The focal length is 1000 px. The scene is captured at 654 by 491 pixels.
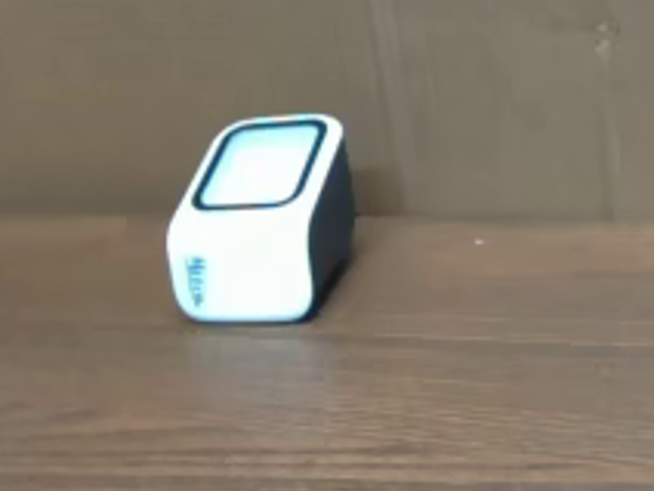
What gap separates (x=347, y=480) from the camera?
1.432ft

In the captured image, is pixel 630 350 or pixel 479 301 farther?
pixel 479 301

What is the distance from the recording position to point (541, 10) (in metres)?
0.606

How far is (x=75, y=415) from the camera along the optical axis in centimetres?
53.8

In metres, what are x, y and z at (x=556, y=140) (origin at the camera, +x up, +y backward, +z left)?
(0.068, -0.638, -0.149)

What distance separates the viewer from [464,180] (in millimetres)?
682

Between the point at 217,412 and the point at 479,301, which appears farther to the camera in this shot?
the point at 479,301

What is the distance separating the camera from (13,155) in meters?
0.899

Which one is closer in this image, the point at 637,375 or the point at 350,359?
the point at 637,375

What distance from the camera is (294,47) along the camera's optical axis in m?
0.702

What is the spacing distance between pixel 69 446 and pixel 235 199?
0.567ft

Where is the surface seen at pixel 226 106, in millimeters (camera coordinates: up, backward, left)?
(103, -756, 72)

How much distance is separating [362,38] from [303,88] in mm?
62

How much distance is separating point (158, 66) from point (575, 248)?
35.0 cm

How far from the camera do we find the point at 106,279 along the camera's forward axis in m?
0.707

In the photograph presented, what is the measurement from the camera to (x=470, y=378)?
0.495 meters

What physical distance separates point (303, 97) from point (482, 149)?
0.136m

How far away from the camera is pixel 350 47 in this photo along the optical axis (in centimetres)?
68.0

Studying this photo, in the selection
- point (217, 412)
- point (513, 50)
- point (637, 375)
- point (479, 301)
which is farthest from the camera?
point (513, 50)

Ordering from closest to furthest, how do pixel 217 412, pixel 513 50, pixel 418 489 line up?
pixel 418 489, pixel 217 412, pixel 513 50

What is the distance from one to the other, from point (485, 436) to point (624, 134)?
257mm

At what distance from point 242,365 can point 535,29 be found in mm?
272

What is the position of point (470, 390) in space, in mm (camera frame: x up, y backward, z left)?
(-71, -483, -71)
